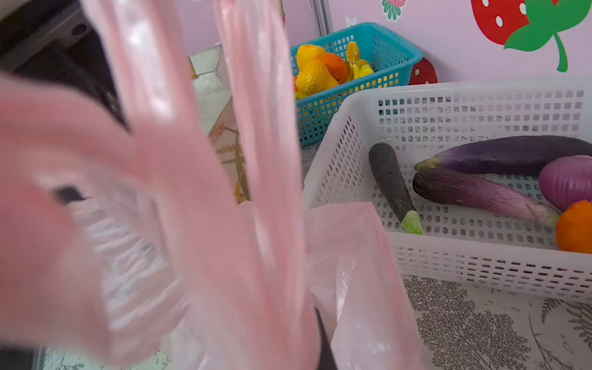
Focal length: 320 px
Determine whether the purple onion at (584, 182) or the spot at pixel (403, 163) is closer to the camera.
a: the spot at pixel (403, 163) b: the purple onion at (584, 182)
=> b: the purple onion at (584, 182)
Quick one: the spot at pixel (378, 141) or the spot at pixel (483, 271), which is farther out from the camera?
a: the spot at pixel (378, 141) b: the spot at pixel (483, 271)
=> a: the spot at pixel (378, 141)
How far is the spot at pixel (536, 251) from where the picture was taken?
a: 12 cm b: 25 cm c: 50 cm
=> b: 25 cm
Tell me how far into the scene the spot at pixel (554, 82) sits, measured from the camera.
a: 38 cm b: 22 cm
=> a: 38 cm
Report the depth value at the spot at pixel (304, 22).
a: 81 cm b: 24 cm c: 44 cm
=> a: 81 cm
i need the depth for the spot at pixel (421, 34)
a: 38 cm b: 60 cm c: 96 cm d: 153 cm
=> b: 60 cm
